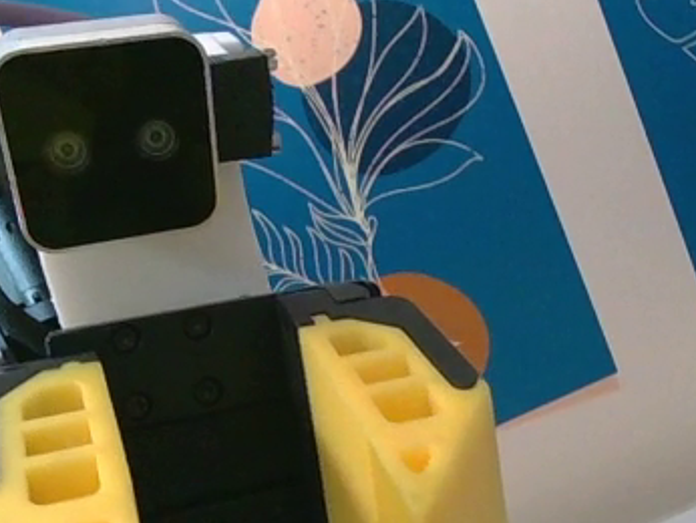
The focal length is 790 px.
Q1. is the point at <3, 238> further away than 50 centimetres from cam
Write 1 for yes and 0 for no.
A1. 0

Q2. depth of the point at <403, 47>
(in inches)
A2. 30.1 inches

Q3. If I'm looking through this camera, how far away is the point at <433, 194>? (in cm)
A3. 78.2 centimetres

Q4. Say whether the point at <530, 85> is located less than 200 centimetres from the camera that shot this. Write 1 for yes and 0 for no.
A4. 1

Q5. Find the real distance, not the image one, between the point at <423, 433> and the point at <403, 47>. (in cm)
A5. 68.0 centimetres

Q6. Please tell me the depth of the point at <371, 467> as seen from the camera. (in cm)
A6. 12.4 centimetres

